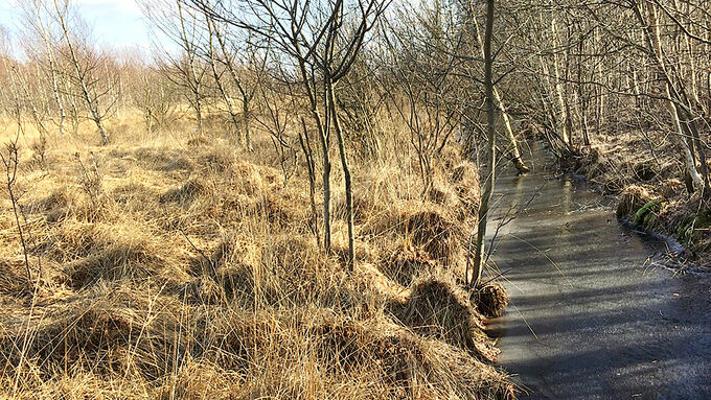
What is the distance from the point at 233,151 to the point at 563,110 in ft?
19.4

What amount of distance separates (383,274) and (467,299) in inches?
27.6

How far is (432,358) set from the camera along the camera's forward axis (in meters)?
2.59

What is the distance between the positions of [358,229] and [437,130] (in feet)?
8.13

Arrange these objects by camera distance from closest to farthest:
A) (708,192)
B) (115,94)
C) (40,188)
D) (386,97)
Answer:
(708,192)
(40,188)
(386,97)
(115,94)

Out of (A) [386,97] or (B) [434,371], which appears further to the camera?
(A) [386,97]

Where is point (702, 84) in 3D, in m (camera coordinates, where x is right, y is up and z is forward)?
(5.92, 1.98, 7.45)

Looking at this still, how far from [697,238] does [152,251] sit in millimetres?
4940

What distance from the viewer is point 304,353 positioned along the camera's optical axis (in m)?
2.30

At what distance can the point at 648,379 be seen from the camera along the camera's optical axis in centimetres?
260

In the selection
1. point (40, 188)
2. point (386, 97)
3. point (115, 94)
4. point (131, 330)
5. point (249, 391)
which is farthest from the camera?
point (115, 94)

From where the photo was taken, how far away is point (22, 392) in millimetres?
2115

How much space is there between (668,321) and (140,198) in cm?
537

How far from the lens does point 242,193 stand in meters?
5.35

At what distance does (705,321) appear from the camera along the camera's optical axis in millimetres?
3113

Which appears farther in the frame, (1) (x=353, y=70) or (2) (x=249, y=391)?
(1) (x=353, y=70)

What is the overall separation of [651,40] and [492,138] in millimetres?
2429

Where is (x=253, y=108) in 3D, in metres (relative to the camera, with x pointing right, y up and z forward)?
(-2.18, 1.97, 9.34)

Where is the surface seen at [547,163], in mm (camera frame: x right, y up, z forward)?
(4074, 777, 9258)

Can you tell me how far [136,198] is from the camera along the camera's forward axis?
513 cm

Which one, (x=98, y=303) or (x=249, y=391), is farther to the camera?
(x=98, y=303)

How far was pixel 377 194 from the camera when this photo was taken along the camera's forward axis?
16.2ft

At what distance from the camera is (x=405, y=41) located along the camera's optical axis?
24.6 feet
